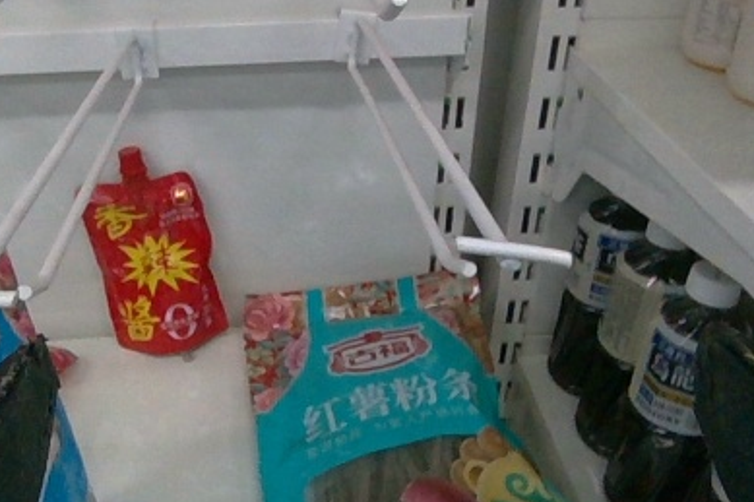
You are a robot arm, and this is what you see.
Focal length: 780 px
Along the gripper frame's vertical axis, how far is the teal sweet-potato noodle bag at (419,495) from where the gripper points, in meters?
down: 0.321 m
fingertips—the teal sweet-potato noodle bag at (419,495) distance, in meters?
0.404 m
